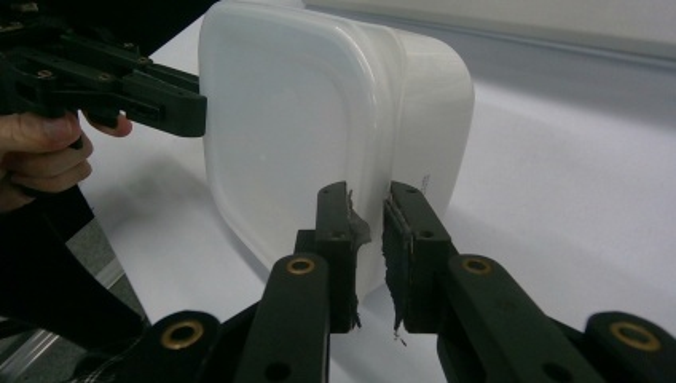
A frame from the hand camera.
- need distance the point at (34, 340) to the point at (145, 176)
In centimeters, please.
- It comes to 118.2cm.
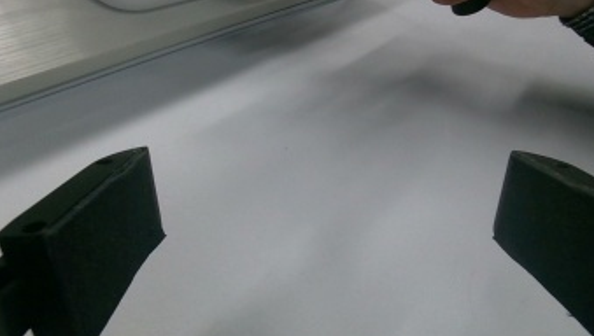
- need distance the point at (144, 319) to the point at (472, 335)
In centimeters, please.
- It comes to 12.7cm.
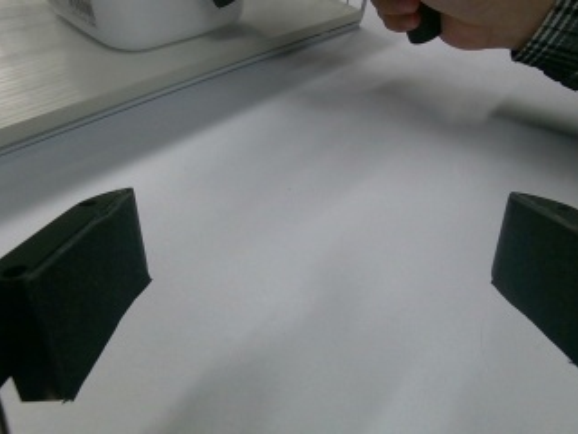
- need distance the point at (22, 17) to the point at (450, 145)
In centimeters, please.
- It comes to 30.3cm.
